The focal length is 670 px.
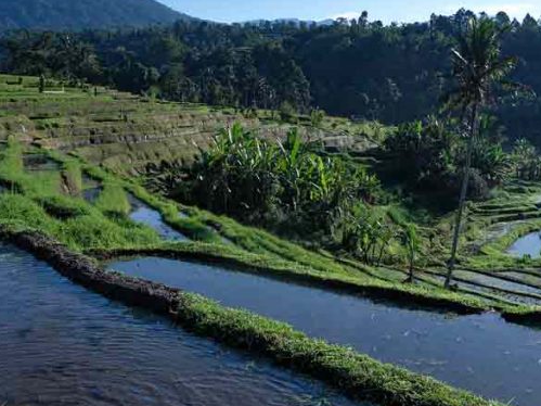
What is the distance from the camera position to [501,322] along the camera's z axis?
14.2 meters

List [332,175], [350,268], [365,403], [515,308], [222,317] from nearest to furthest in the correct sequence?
[365,403]
[222,317]
[515,308]
[350,268]
[332,175]

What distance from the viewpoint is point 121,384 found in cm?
947

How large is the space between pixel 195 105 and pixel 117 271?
5845 cm

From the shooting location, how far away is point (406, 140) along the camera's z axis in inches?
2543

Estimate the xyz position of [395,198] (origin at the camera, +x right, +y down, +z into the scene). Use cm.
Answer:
(1060, -42, 5682)

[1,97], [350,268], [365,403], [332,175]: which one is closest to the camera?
[365,403]

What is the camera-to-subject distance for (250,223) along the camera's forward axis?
116ft

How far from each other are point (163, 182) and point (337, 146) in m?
32.8

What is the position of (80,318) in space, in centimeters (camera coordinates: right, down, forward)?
(-355, 216, 1240)

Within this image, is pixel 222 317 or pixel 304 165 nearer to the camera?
pixel 222 317

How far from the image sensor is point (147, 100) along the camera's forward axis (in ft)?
230

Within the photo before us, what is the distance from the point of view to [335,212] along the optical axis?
37359 mm

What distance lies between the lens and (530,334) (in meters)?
13.4

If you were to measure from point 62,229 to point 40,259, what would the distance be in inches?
152

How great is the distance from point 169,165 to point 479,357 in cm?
3423

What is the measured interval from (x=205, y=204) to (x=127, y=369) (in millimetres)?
26710

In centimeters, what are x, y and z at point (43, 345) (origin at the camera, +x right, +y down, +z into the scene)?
(-370, 233, 1083)

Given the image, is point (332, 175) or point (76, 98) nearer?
point (332, 175)

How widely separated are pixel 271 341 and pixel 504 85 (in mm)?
17474

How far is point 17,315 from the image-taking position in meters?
12.2

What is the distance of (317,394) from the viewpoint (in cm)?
957

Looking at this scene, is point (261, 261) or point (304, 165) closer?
point (261, 261)
